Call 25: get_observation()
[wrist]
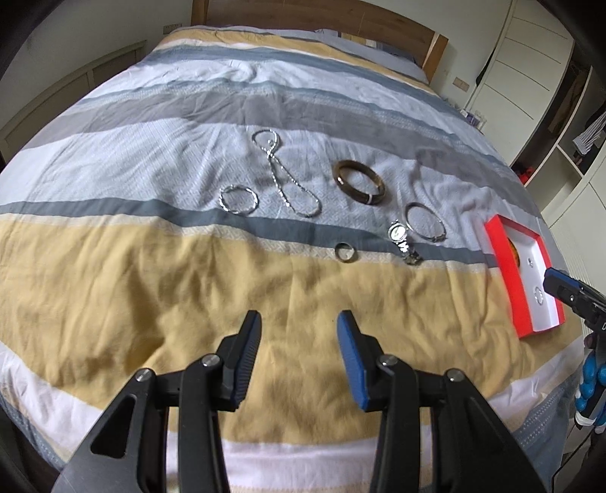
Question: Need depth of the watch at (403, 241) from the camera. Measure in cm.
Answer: 24.3 centimeters

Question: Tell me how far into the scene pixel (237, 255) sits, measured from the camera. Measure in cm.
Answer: 18.9 centimeters

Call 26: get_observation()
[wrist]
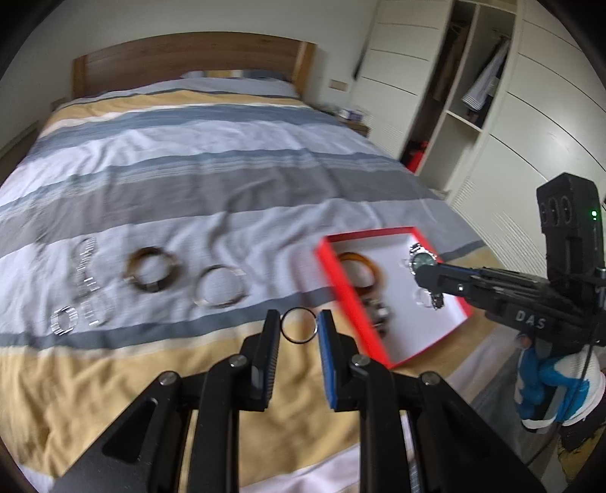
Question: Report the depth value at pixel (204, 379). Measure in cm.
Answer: 6.7 centimeters

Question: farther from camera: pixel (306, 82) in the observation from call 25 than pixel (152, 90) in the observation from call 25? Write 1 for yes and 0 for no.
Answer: 1

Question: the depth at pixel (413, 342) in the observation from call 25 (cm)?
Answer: 17.9 centimeters

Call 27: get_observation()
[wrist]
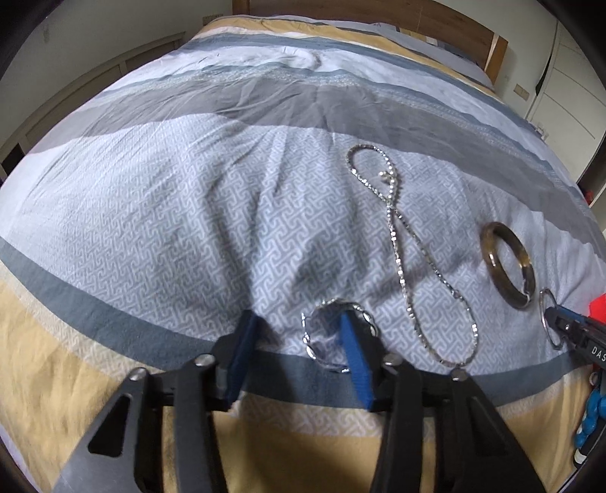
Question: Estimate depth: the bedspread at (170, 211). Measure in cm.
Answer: 12.2 centimeters

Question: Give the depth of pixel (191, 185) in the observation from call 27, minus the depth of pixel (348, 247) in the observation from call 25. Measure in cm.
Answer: -9.0 centimeters

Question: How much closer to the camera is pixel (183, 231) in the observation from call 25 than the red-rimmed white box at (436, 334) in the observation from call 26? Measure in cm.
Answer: 11.6 centimeters

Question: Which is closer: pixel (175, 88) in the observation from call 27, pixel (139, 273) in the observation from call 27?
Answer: pixel (139, 273) in the observation from call 27

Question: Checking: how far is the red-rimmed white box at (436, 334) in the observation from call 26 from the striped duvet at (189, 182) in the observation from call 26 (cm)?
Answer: 53.0 centimeters

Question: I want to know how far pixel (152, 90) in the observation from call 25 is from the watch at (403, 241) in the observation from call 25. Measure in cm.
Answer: 63.0 centimeters

